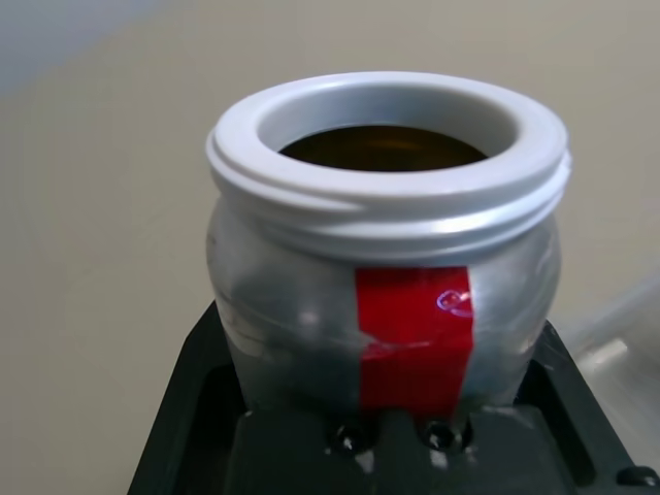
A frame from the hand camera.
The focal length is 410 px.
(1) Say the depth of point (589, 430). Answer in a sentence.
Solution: The distance from the camera to point (589, 430) is 0.068 meters.
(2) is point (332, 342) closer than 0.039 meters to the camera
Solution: no
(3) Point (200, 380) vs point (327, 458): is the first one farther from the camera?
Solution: yes
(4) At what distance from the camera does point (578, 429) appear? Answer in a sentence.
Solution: From the lens, point (578, 429) is about 0.068 meters away.
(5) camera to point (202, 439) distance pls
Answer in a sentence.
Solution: The estimated depth of point (202, 439) from the camera is 0.074 meters.
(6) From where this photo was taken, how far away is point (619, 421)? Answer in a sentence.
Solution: The z-distance from the camera to point (619, 421) is 0.212 meters.
